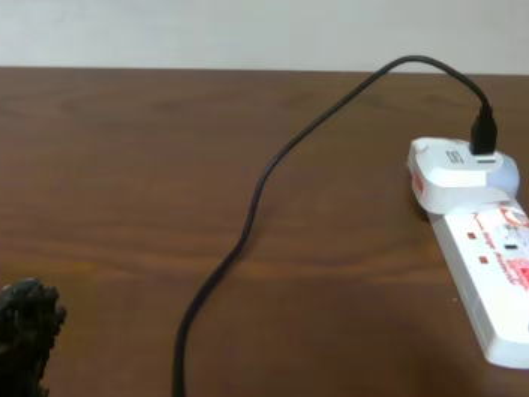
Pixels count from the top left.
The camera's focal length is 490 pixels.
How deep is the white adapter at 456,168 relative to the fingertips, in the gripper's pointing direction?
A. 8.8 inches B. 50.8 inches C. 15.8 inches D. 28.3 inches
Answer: A
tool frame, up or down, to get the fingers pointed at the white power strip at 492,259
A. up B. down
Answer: B
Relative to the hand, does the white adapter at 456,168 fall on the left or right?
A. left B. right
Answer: B
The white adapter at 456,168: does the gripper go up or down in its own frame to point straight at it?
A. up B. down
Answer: B
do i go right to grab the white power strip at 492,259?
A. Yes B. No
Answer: A
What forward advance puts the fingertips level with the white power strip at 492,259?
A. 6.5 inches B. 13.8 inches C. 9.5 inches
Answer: A
